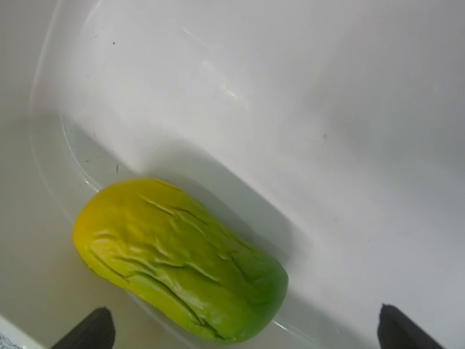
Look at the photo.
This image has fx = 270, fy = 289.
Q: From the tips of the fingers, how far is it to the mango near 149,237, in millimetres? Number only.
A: 65
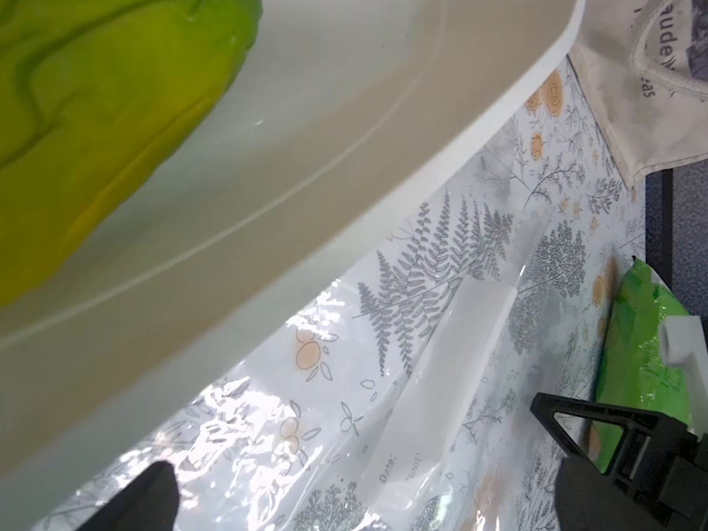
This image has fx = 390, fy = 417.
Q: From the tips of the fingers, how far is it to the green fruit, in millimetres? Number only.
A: 105
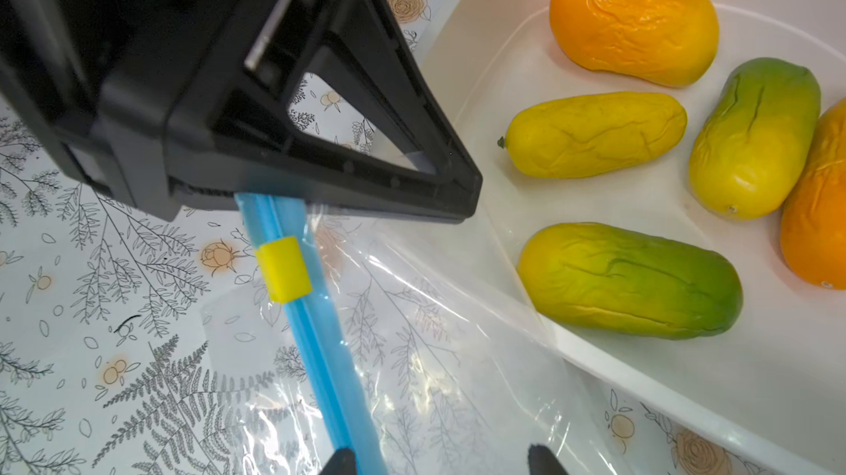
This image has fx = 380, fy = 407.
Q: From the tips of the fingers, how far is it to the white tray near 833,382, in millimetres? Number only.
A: 254
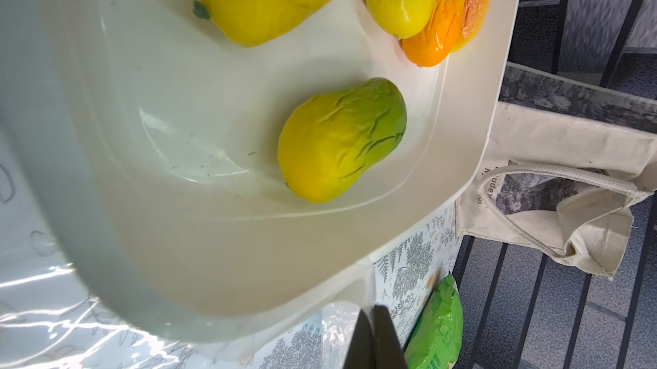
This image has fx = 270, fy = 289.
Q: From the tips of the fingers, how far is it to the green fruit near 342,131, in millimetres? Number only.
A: 93
